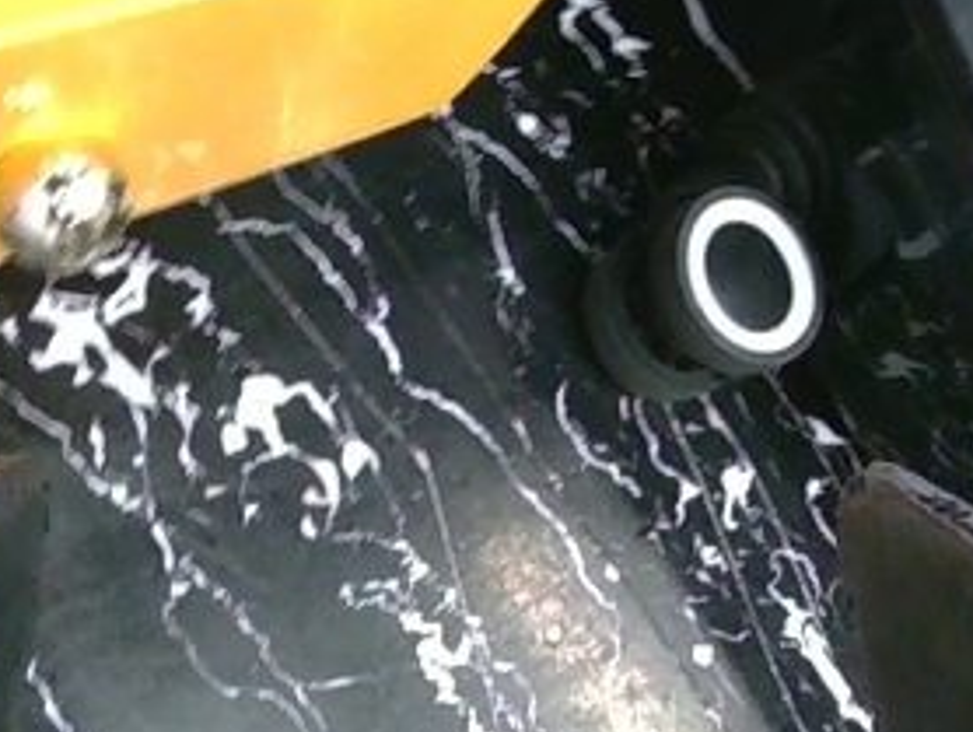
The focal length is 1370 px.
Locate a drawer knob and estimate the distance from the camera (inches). x=50, y=204, 8 inches
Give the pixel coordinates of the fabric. No fabric in view, so I can't say.
